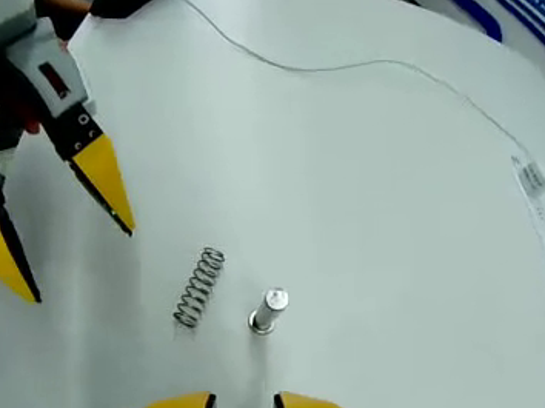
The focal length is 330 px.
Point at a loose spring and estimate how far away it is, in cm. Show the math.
Position in the image: (199, 287)
Edges: (182, 327), (216, 248)
Size in pixels = sqrt((216 - 182)^2 + (327 - 248)^2) = 86 px
Actual size: about 5.5 cm
Distance from the camera = focal length * actual size / size in pixels = 330 * 5.5 / 86 = 21.1 cm
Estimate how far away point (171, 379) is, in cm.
18.4
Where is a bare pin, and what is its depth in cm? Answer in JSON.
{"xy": [268, 313], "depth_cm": 16.5}
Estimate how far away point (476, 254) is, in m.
0.246
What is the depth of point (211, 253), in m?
0.211
